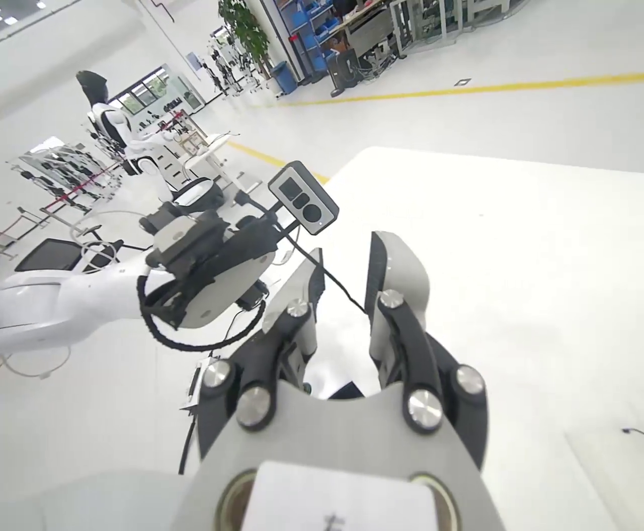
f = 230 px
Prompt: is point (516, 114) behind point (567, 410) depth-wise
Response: Yes.

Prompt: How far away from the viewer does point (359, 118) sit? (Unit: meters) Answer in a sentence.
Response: Relative to the camera, point (359, 118) sits at a depth of 2.76 m.

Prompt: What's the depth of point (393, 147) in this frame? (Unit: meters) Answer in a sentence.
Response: From where the picture was taken, point (393, 147) is about 2.07 m away.

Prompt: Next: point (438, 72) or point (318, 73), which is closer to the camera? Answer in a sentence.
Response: For point (438, 72) versus point (318, 73), closer to the camera is point (438, 72).

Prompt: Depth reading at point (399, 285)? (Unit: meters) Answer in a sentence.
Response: Seen from the camera, point (399, 285) lies at a depth of 0.10 m.

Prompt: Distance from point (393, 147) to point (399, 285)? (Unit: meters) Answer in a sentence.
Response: Going straight from point (399, 285) to point (393, 147) covers 2.23 m.

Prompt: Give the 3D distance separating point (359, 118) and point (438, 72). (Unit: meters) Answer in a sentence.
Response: From point (359, 118) to point (438, 72) it is 1.00 m.

